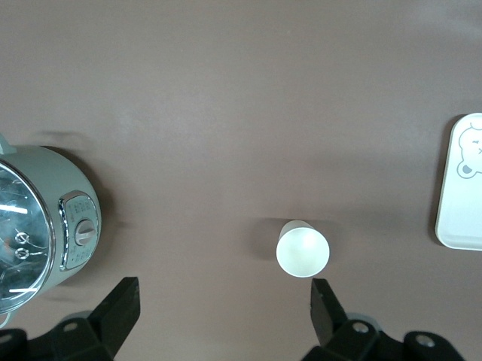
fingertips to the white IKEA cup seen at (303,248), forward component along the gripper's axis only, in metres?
0.256 m
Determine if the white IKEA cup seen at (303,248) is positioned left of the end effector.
No
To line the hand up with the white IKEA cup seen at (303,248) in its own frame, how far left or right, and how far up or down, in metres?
Right 0.098 m, then down 0.055 m
